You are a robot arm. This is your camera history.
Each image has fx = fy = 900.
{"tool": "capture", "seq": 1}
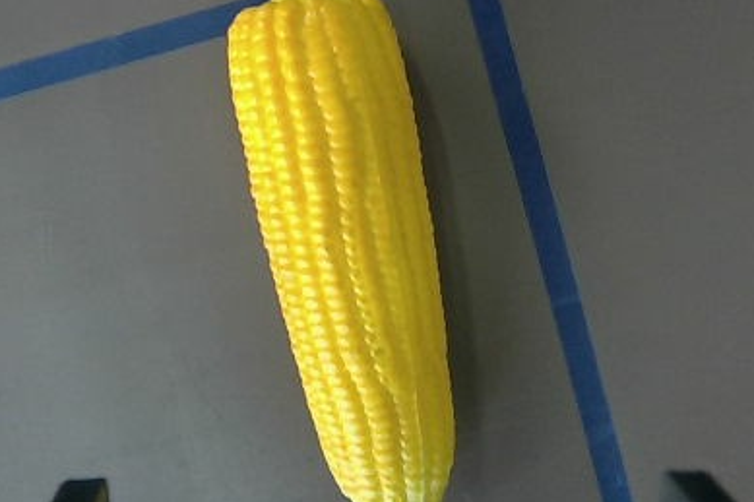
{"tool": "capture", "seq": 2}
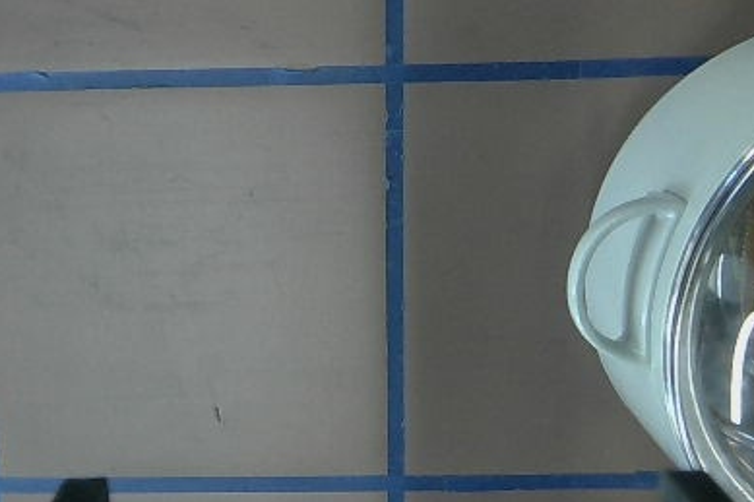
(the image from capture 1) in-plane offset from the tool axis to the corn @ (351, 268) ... Left 0mm and up 22mm.
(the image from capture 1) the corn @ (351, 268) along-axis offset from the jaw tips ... 89mm.
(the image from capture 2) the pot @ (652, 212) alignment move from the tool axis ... Right 129mm and up 19mm.
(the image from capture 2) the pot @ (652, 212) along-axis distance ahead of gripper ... 211mm.
